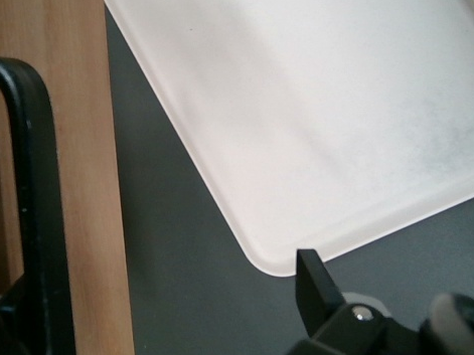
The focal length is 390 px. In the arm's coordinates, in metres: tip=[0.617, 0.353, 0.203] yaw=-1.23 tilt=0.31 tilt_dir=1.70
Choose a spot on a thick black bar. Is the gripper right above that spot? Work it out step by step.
Thick black bar: at (48, 309)
Where the gripper would land: (263, 164)
Offset right in the image ≈ -0.019 m
Offset up in the image ≈ 0.004 m
Image right, in the arm's axes = (cos(yaw), sin(yaw)) = (cos(-1.23), sin(-1.23)) = (0.334, -0.942)
Image up, in the arm's axes = (-sin(yaw), cos(yaw)) = (0.942, 0.334)
Move = offset right × image right + offset up × image up = -0.019 × (0.334, -0.942) + 0.004 × (0.942, 0.334) = (-0.003, 0.019) m
Goal = tip + move = (0.617, 0.353) + (-0.003, 0.019) = (0.614, 0.372) m
Distance to move = √((-0.003)² + 0.019²) = 0.019 m
Lined up (within 0.02 m)? 0.019 < 0.02, so yes
